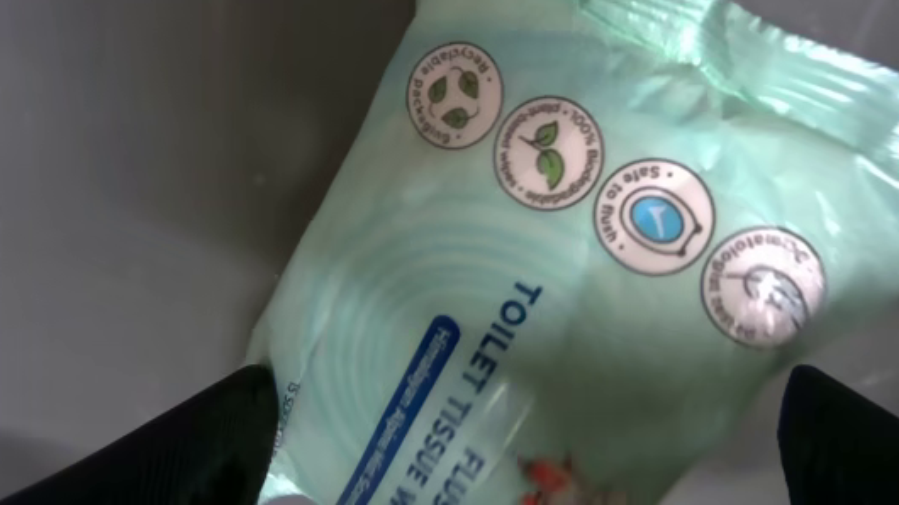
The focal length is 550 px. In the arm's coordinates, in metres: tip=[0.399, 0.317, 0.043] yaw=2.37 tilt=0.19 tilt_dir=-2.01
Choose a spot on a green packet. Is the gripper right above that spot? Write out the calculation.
Green packet: at (650, 190)
Where the gripper would land: (514, 396)
Gap right in the image ~ 0.020 m
Gap up in the image ~ 0.039 m
Image right, in the arm's axes = (cos(yaw), sin(yaw)) = (cos(2.37), sin(2.37)) = (-0.717, 0.697)
Image up, in the arm's axes = (-sin(yaw), cos(yaw)) = (-0.697, -0.717)
Move = gap right * image right + gap up * image up = 0.020 * (-0.717, 0.697) + 0.039 * (-0.697, -0.717) = (-0.042, -0.014) m
Target = tip + move = (0.399, 0.317) + (-0.042, -0.014) = (0.357, 0.303) m
Distance to move = sqrt((-0.042)**2 + (-0.014)**2) = 0.044 m
Lined up (within 0.02 m)? 0.044 >= 0.02, so no
